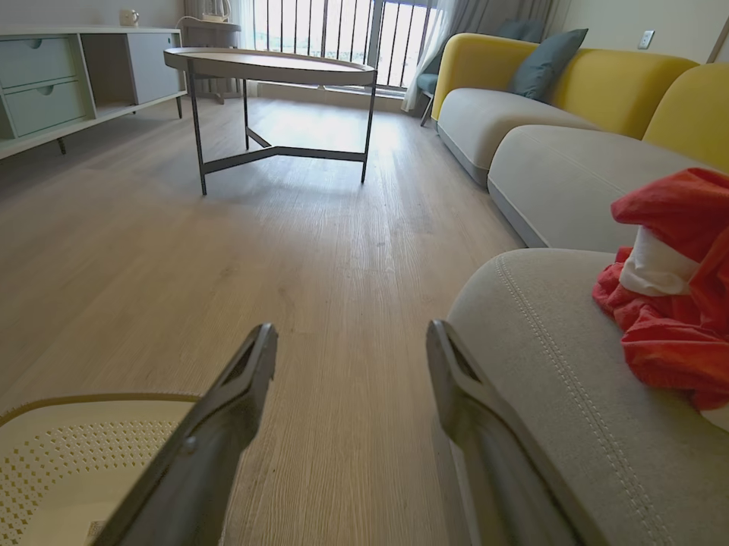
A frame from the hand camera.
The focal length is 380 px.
Estimate the distance between the camera and the round coffee table near (x=269, y=64).
1. 0.44 m
2. 1.26 m
3. 2.13 m
4. 0.75 m
-> 2. 1.26 m
What's the depth of the spot at (x=329, y=166) in this frame?
1. 1.89 m
2. 3.37 m
-> 1. 1.89 m
From where this photo was taken, how far away is the red clothing near (x=721, y=302)?
1. 0.49 m
2. 0.27 m
-> 2. 0.27 m
Compute the norm of the vector from the round coffee table near (x=269, y=64) to the grey seat near (x=569, y=393).
1. 0.95 m
2. 1.34 m
-> 2. 1.34 m
Looking at this photo, would you say the spot at (x=280, y=28) is nearer to the camera than the grey seat near (x=569, y=393)?
1. Yes
2. No
-> 2. No
